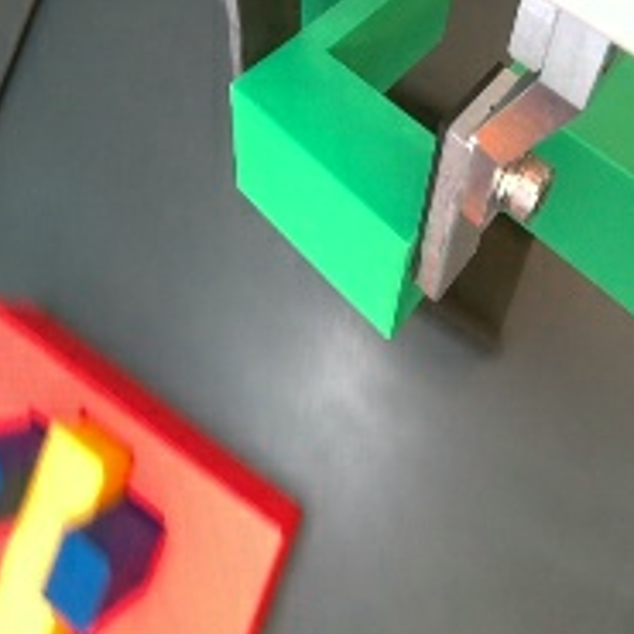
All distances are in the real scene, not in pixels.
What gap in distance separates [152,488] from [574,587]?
0.833 ft

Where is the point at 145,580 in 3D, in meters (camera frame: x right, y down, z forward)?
(-0.099, 0.114, 0.316)

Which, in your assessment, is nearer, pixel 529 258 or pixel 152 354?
pixel 529 258

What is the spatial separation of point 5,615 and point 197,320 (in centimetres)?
16.9

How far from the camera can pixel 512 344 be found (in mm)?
338

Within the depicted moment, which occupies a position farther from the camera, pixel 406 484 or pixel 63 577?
pixel 406 484

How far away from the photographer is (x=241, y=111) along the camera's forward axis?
156 mm

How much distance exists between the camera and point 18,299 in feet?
1.317

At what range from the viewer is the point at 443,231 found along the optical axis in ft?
0.412

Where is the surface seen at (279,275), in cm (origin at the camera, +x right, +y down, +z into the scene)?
(-2.6, -2.1, 36.7)

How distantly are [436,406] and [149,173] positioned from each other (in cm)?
23.7

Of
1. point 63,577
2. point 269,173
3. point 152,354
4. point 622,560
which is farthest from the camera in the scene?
point 152,354

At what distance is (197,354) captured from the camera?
0.374 meters

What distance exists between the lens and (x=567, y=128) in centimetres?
15.4

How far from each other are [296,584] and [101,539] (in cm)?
13.4

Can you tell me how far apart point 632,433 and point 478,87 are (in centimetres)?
27.2

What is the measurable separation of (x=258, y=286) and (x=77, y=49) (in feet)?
0.671

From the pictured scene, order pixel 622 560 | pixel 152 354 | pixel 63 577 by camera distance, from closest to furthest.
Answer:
pixel 63 577 → pixel 622 560 → pixel 152 354

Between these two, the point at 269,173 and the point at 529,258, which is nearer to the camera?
the point at 269,173

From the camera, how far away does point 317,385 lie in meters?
0.359

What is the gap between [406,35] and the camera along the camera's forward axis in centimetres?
19.5

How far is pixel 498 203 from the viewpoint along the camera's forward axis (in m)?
0.119

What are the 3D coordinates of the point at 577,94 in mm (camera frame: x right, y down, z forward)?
(48, -31, 97)
